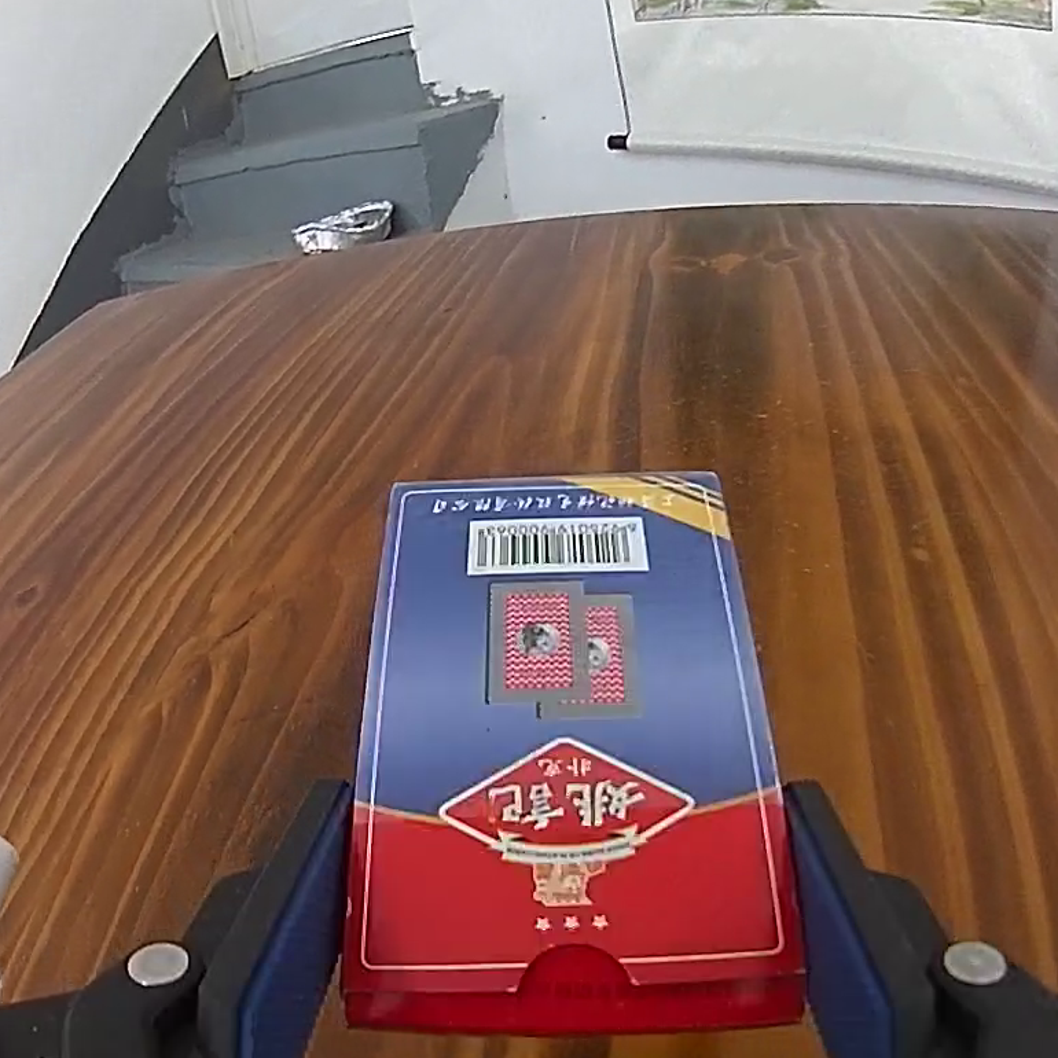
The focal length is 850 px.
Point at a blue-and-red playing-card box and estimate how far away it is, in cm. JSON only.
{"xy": [568, 825], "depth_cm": 9.9}
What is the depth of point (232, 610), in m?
0.288
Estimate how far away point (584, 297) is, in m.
0.481
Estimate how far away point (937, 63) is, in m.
0.881
